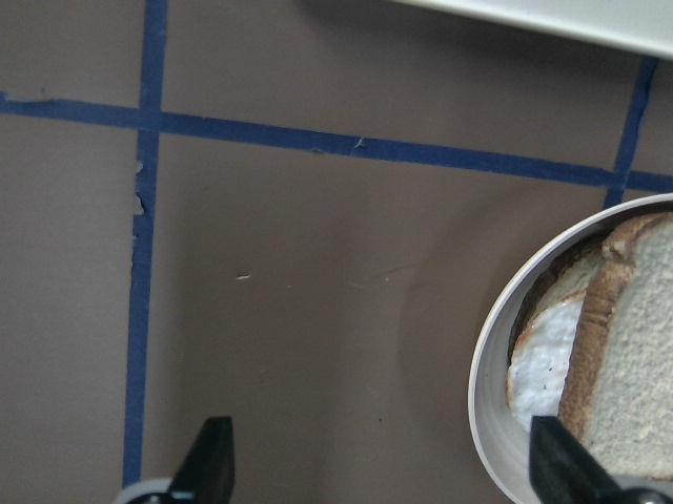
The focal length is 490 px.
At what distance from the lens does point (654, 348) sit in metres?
0.238

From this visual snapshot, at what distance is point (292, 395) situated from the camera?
27.3 cm

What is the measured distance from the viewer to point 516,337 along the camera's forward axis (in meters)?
0.259

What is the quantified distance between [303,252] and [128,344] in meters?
0.104

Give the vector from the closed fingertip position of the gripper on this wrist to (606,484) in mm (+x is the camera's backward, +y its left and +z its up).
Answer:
(51, -48, 5)

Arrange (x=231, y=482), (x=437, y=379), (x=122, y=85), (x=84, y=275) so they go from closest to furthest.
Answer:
(x=231, y=482)
(x=122, y=85)
(x=84, y=275)
(x=437, y=379)

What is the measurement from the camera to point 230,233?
247 mm

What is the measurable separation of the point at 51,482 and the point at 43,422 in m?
0.038

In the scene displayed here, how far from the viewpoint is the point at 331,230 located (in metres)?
0.251

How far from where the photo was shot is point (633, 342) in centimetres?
23.6

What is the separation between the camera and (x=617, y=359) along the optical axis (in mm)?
234

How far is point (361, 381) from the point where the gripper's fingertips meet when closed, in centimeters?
11.5

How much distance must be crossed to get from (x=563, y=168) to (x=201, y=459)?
22.3 centimetres

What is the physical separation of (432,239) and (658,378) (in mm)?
131

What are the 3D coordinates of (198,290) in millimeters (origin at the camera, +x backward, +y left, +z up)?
(-252, 73, -19)

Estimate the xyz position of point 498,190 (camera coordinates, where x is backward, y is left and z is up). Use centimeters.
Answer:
(-25.3, -8.3, 3.3)

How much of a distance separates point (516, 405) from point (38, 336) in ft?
0.827

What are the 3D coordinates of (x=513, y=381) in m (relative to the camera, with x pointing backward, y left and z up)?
(-0.254, -0.091, -0.067)

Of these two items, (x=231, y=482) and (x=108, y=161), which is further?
(x=108, y=161)

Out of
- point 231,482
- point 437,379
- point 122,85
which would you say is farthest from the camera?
point 437,379

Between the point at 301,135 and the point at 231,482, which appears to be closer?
the point at 231,482

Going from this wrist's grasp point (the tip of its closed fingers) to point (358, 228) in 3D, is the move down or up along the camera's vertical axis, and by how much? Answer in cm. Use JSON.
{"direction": "up", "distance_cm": 7.1}

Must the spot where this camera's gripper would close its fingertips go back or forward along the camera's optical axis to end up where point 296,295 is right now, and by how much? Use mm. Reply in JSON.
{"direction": "forward", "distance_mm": 98}

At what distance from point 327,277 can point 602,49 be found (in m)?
0.178

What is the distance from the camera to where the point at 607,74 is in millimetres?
243

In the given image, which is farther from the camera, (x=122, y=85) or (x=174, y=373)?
(x=174, y=373)

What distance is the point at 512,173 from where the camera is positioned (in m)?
0.252
